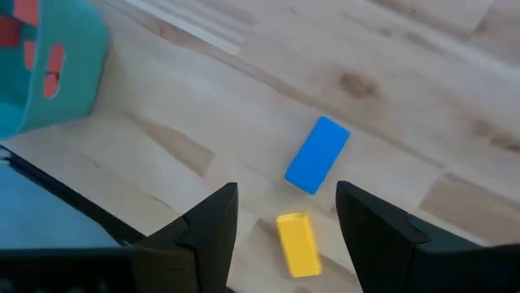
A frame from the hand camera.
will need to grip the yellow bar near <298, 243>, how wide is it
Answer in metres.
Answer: 0.033 m
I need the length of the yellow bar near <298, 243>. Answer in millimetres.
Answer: 63 mm
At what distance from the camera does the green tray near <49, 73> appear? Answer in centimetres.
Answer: 21.8 cm
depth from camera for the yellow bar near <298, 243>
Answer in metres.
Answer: 0.251 m
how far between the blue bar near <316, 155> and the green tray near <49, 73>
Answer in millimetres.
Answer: 236 mm
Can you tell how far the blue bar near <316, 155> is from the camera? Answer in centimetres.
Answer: 23.1 cm
